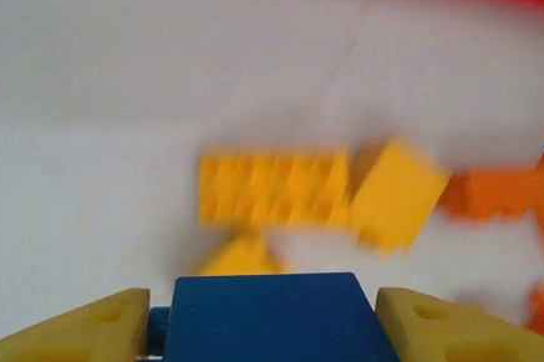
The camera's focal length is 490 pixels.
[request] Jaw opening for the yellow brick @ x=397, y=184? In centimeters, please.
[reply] approx. 3.5 centimeters
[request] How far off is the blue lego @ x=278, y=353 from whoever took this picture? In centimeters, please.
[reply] approx. 7.2 centimeters
